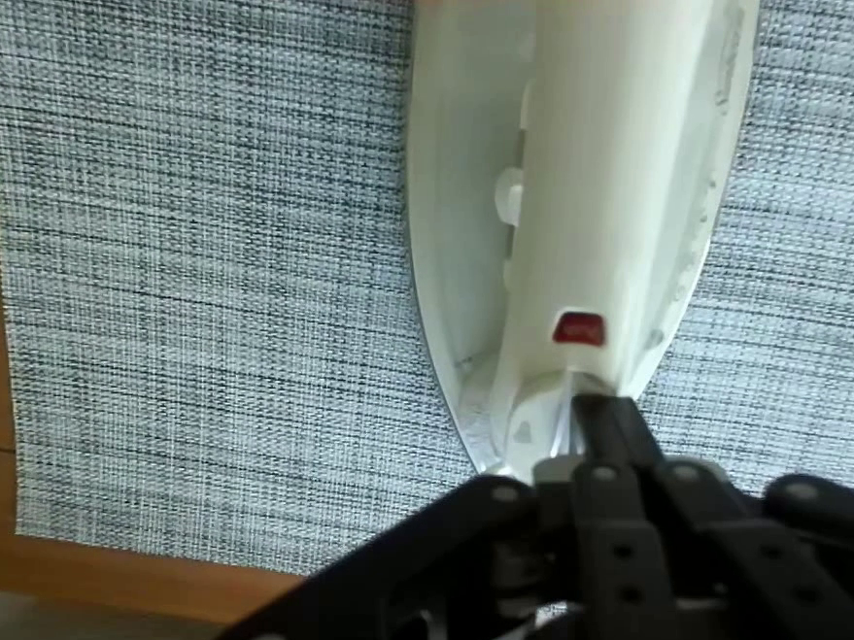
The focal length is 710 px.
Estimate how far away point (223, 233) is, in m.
0.285
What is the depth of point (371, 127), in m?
0.268
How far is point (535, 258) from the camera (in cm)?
16.6
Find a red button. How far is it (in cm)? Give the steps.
Pixel: (579, 328)
Endpoints: (555, 326), (604, 330)
Size in the image = √((604 − 555)² + (330 − 326)²) = 49 px
Actual size ≈ 1.1 cm
Distance = focal length × actual size ÷ size in the image = 710 × 1.1 ÷ 49 = 15.9 cm
